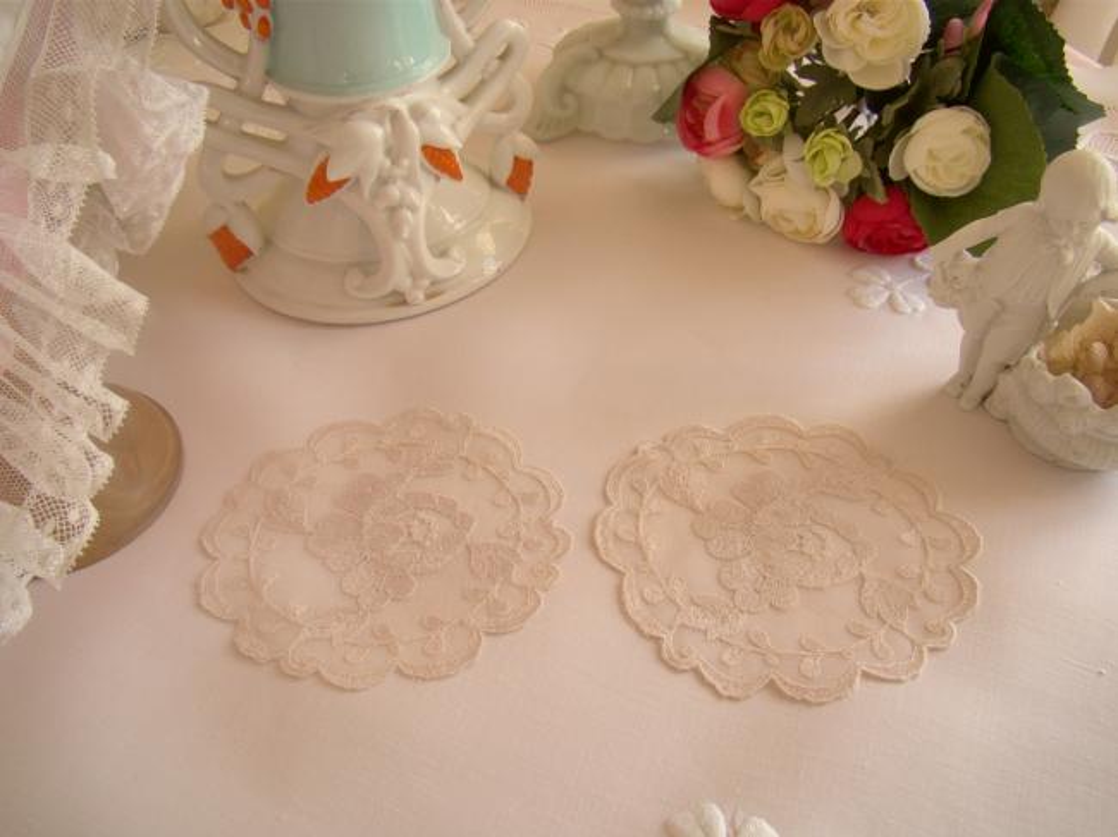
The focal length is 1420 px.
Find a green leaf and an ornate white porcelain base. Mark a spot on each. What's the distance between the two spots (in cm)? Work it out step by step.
Green leaf: pixel (1003, 167), depth ~ 64.2 cm
Ornate white porcelain base: pixel (350, 258), depth ~ 68.0 cm
Difference in the image plane ~ 30.3 cm
Depth difference = 68.0 - 64.2 = 3.8 cm
Distance = sqrt(difference in the image plane**2 + depth difference**2) = sqrt(30.3**2 + 3.8**2) = 30.5 cm
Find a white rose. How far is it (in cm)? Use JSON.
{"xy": [943, 152], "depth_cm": 64.0}
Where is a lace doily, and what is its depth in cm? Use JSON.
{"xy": [785, 559], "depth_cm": 58.9}
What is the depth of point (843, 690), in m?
0.554
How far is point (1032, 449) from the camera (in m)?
0.619
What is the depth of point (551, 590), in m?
0.583
